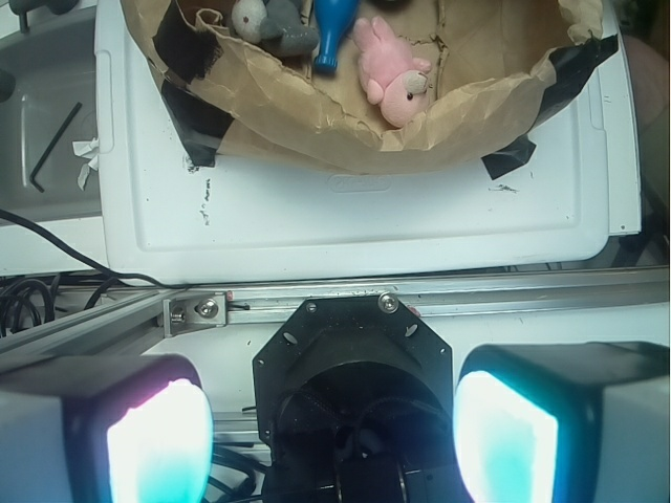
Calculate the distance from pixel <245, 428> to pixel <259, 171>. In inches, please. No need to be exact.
Close to 9 inches.

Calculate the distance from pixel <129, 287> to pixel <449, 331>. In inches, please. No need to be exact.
Close to 11 inches.

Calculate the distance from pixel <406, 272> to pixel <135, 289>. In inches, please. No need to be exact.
Close to 9 inches.

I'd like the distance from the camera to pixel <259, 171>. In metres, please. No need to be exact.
0.29 metres from the camera.

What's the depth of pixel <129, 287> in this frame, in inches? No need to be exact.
12 inches or so.

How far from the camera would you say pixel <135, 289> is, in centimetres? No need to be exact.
That's 30 centimetres.

